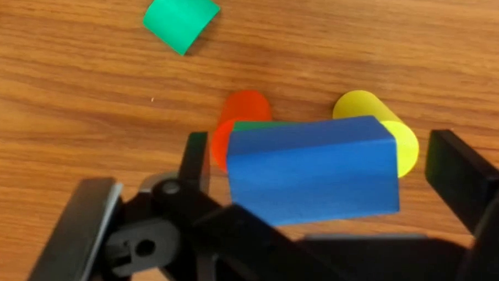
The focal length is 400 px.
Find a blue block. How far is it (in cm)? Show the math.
Location: (314, 173)
Opposite edges: (229, 181), (396, 162)
Span in pixels = √((396 - 229)² + (181 - 162)²) = 168 px
True span ≈ 6.4 cm
Distance = focal length × true span / span in pixels = 400 × 6.4 / 168 = 15.2 cm
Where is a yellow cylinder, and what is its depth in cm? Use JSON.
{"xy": [358, 103], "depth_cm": 23.4}
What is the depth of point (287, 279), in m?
0.072
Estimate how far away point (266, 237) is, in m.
0.086
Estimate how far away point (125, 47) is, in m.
0.248
